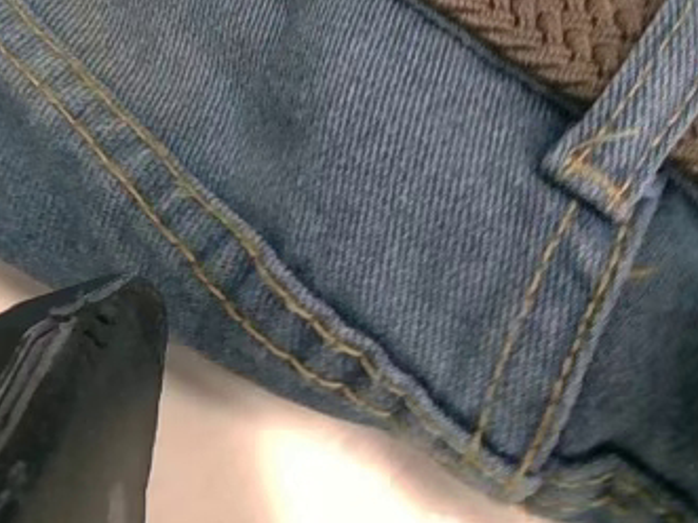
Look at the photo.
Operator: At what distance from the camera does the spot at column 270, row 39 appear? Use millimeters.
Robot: 118 mm, roughly.
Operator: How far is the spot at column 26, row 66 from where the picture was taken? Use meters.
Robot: Maybe 0.117 m.
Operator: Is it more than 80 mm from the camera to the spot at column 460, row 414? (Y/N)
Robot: Y
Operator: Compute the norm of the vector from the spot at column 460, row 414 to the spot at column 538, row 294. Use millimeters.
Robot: 18 mm or so.
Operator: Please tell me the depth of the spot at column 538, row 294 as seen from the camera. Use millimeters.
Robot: Around 101 mm.
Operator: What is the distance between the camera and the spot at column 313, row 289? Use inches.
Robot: It's roughly 4.2 in from the lens.
